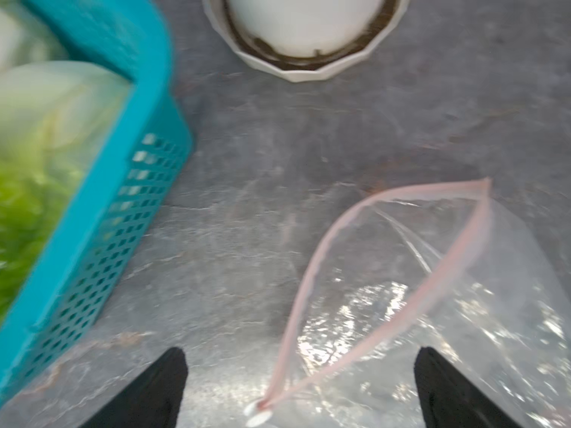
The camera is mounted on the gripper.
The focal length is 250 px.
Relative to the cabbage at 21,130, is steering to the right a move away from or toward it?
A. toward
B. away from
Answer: B.
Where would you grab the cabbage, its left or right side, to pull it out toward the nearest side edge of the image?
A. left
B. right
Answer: A.
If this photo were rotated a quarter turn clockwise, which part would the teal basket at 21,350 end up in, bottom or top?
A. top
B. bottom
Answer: A.
